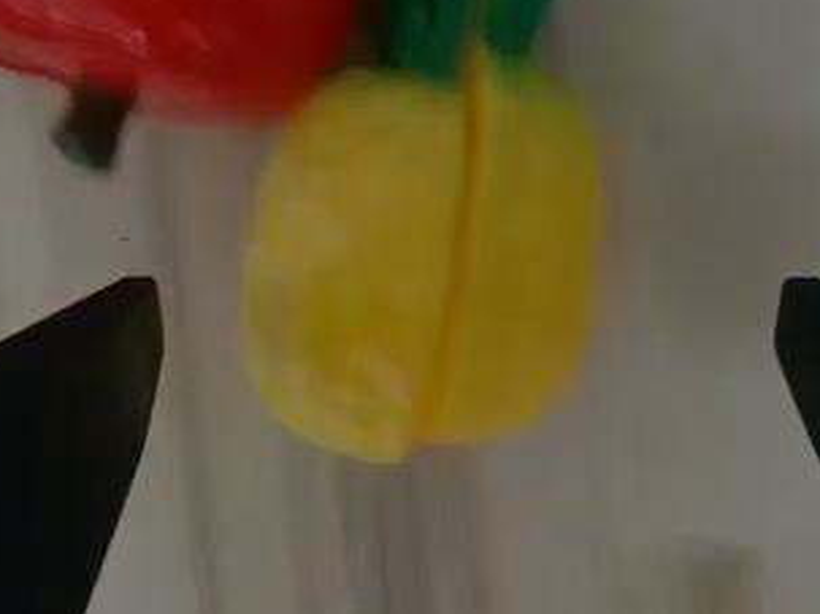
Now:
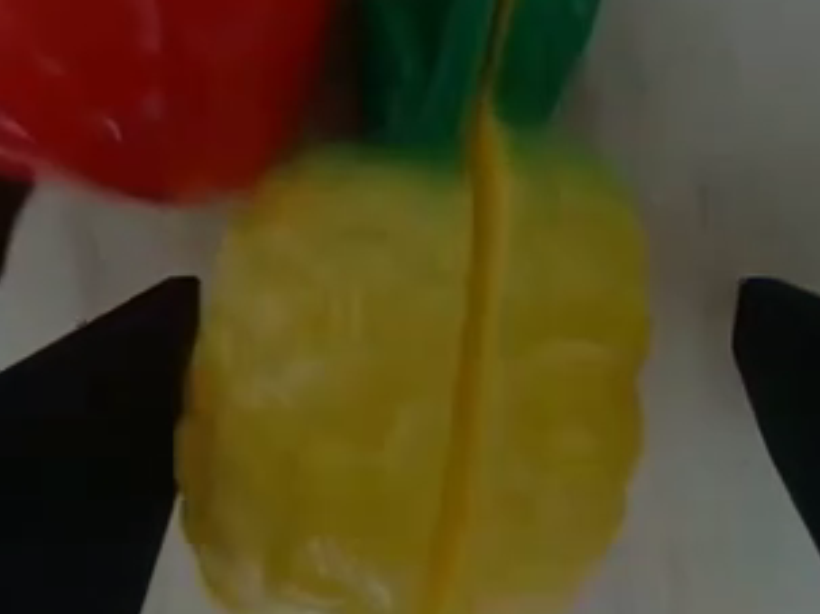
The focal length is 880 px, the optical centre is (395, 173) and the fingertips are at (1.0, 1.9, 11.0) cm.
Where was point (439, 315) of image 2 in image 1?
[438, 193]
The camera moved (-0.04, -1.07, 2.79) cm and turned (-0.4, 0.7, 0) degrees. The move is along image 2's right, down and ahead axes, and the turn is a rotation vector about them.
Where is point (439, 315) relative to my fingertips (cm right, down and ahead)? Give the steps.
Same point in image 1: (438, 193)
Lens distortion: small
Without the rotation = (438, 193) rotated by (0.4, -0.7, 0) degrees = (427, 187)
Parallax in y = 187 − 315 = -128 px
Pixels from centre = 187 − 173 = 14 px
Depth = (focal length × move down − pixels from centre × move ahead) / parallax = (880 × (-1.07) − 14 × 2.79) / (-128) = (-941.6 − 39.06) / (-128) = -980.66 / (-128) = 7.7 cm
Right of the camera = (x − centre x) × depth / focal length = (439 − 395) × 7.7 / 880 = 0.4 cm
Down from the camera = (y − centre y) × depth / focal length = (315 − 173) × 7.7 / 880 = 1.2 cm
From the fingertips = (right, down, depth) − fingertips = (0.4, 1.2, 7.7) − (1.0, 1.9, 11.0) = (-0.6, -0.7, -3.3) cm
Between the fingers? maybe
